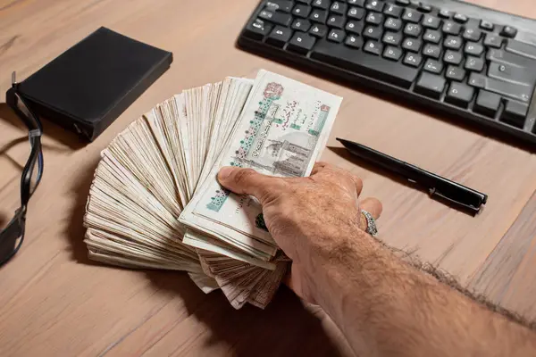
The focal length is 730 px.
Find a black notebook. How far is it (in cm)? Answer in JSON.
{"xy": [94, 81], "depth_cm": 63.3}
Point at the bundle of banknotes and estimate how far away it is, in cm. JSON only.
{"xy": [188, 192], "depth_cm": 57.0}
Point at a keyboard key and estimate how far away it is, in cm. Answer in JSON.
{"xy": [364, 63], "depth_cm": 65.8}
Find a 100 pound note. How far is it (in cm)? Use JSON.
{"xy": [267, 151], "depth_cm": 59.7}
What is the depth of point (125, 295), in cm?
54.9
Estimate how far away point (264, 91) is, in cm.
62.0
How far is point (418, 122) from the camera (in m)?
0.647
